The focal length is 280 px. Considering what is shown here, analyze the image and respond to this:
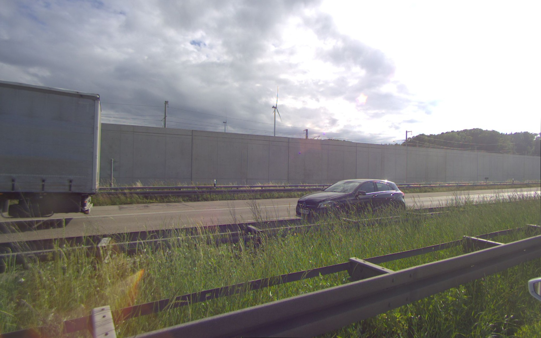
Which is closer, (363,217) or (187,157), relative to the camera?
(363,217)

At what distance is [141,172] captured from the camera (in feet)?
30.3

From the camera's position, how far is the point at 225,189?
19304 mm

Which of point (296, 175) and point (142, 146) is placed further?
point (296, 175)

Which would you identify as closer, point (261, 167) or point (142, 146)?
point (142, 146)

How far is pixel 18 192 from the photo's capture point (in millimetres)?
2758

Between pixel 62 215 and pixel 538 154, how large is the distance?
88.8m

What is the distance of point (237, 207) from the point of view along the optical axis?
1272 centimetres

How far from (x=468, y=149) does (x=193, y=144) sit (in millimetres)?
47445

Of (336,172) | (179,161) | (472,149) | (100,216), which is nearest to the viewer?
(100,216)

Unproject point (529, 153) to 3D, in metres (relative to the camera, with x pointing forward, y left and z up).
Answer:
(61.88, -57.25, 3.82)

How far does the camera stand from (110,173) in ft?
28.9

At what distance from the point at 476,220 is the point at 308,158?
1034 inches

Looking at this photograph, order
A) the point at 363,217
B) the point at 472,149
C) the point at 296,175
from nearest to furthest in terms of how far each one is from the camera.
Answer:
1. the point at 363,217
2. the point at 296,175
3. the point at 472,149

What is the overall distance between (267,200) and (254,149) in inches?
432

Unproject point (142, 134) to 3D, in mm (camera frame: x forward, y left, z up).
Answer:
(9272, 4332, 1183)

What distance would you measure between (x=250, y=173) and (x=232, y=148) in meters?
2.99

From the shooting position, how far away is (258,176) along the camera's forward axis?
89.8ft

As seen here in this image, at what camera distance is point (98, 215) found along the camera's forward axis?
10.1m

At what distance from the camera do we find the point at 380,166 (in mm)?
36548

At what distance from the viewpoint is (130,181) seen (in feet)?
29.7

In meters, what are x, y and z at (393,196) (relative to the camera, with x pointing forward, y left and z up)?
(5.90, -2.58, -0.53)

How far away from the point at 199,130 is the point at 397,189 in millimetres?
18660
